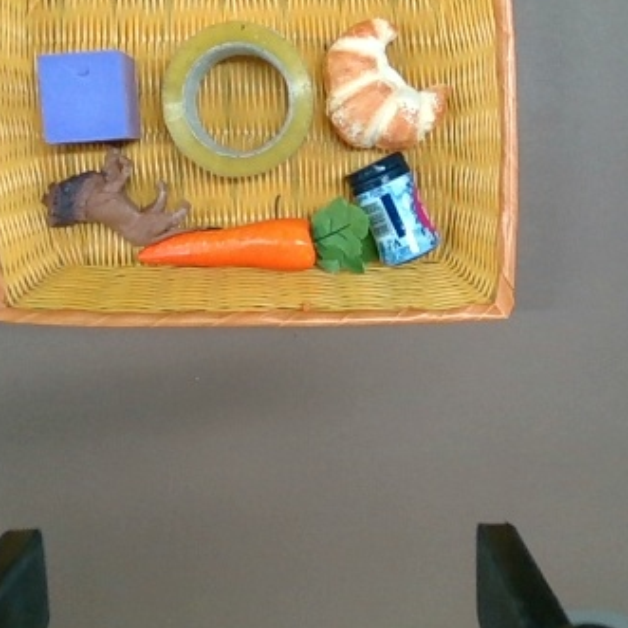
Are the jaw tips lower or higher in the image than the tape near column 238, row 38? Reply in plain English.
In the image, the jaw tips appear lower than the tape near column 238, row 38.
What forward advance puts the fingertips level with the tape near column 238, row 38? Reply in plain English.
The tape is 40.1 cm ahead.
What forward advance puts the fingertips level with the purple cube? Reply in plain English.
The purple cube is 37.5 cm ahead.
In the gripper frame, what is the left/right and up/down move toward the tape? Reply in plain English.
Correction is 4.0 cm to the left and 18.5 cm up.
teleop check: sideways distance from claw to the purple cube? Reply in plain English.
Best guess: 14.5 cm to the left.
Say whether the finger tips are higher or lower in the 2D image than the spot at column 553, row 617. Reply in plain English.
In the 2D image, the finger tips appear higher than the spot at column 553, row 617.
